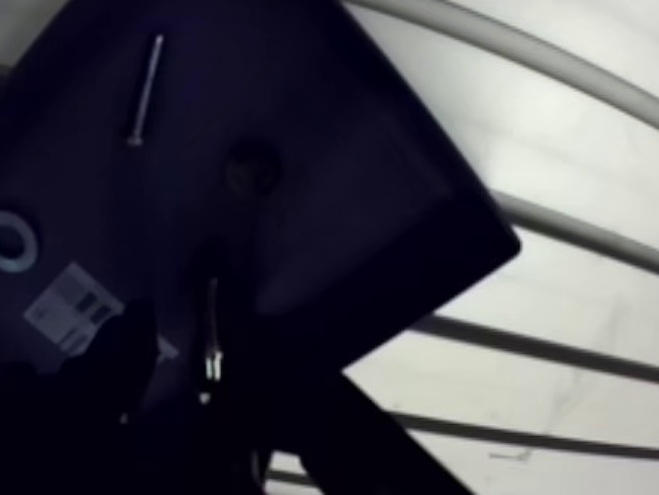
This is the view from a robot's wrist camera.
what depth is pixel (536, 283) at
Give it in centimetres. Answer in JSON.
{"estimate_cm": 19.4}
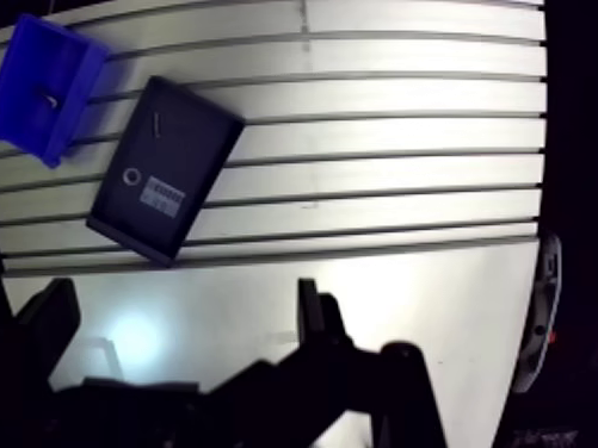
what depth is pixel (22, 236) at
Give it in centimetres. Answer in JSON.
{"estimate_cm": 56.7}
